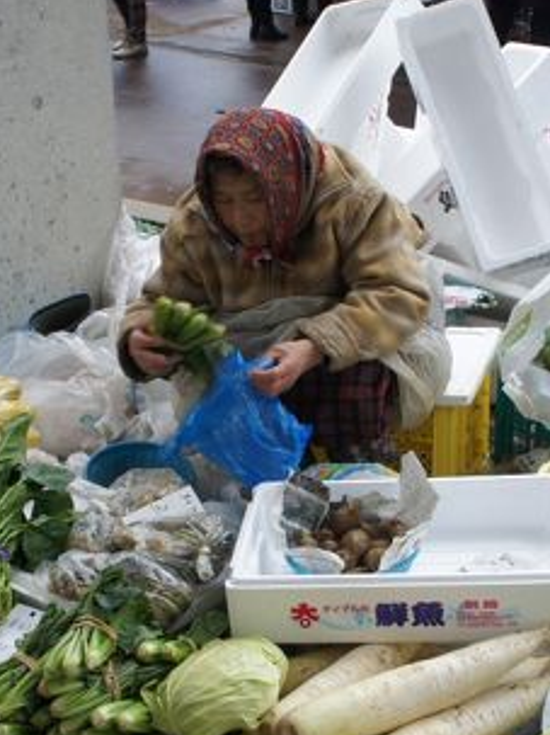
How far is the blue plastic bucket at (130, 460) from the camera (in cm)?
428.9
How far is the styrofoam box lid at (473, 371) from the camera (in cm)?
432.4
